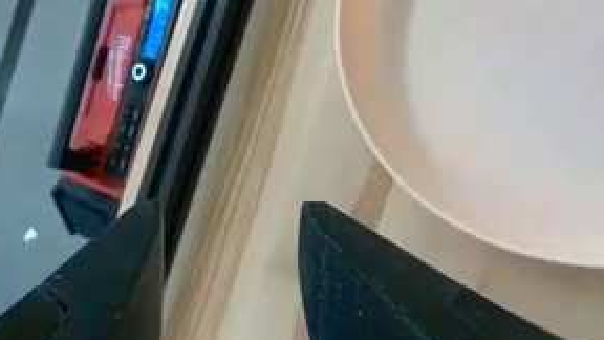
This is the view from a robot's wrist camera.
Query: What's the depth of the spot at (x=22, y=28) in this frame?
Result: 172.5 cm
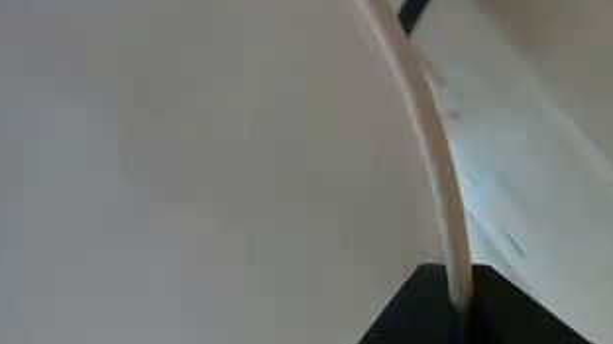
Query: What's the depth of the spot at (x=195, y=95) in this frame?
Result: 12.7 cm
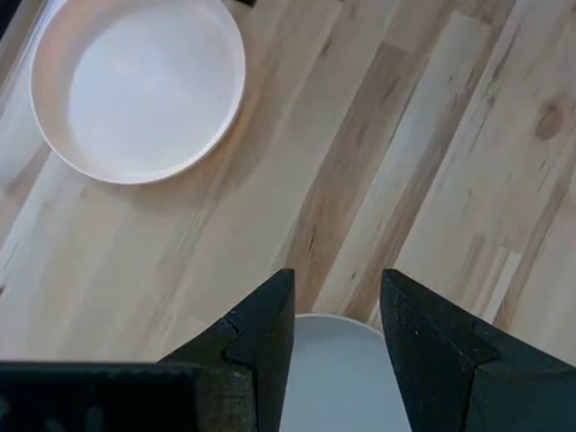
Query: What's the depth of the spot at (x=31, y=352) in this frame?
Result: 33.9 cm
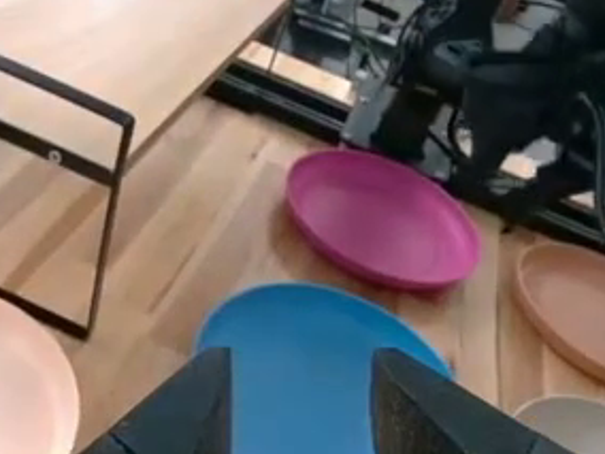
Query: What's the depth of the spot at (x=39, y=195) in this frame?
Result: 55.8 cm
